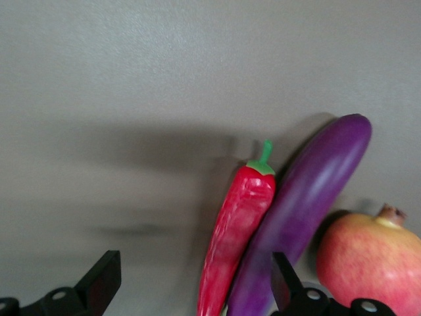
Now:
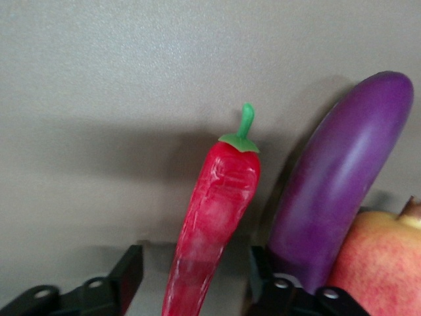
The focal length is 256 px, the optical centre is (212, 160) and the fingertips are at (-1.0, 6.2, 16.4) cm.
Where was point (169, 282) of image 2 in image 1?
[205, 268]
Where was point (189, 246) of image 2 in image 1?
[222, 241]
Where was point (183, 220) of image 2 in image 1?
[216, 221]
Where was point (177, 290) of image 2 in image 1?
[212, 275]
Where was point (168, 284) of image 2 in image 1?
[204, 269]
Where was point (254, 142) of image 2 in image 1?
[271, 167]
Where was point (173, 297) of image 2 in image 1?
[209, 280]
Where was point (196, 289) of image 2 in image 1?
[226, 273]
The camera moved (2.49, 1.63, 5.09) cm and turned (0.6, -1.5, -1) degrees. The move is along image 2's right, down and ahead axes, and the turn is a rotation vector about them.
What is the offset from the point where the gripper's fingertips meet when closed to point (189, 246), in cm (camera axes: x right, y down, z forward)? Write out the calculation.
Match in image 1: (222, 241)
Lens distortion: small
Without the rotation = (222, 241) rotated by (-0.6, 1.5, 1) degrees = (227, 244)
Parallax in x = 227 - 189 = 38 px
Pixels from centre = 227 - 212 = 15 px
Depth = (focal length * move right - pixels from centre * move ahead) / parallax = (256 * 2.49 - 15 * 5.09) / 38 = (637.44 - 76.35) / 38 = 561.09 / 38 = 14.8 cm
Right of the camera = (x - centre x) * depth / focal length = (189 - 212) * 14.8 / 256 = -1.3 cm
Down from the camera = (y - centre y) * depth / focal length = (246 - 160) * 14.8 / 256 = 5.0 cm
From the fingertips = (right, down, depth) - fingertips = (-1.3, 5.0, 14.8) - (-1.0, 6.2, 16.4) = (-0.3, -1.2, -1.6) cm
Between the fingers? maybe
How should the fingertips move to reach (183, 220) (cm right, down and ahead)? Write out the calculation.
Match in image 1: (216, 221)
Lens distortion: small
Without the rotation = (216, 221) rotated by (-0.6, 1.5, 1) degrees = (222, 224)
Parallax in x = 222 - 183 = 39 px
Pixels from centre = 222 - 212 = 10 px
Depth = (focal length * move right - pixels from centre * move ahead) / parallax = (256 * 2.49 - 10 * 5.09) / 39 = (637.44 - 50.9) / 39 = 586.54 / 39 = 15.0 cm
Right of the camera = (x - centre x) * depth / focal length = (183 - 212) * 15.0 / 256 = -1.7 cm
Down from the camera = (y - centre y) * depth / focal length = (220 - 160) * 15.0 / 256 = 3.5 cm
From the fingertips = (right, down, depth) - fingertips = (-1.7, 3.5, 15.0) - (-1.0, 6.2, 16.4) = (-0.7, -2.7, -1.4) cm
Between the fingers? no
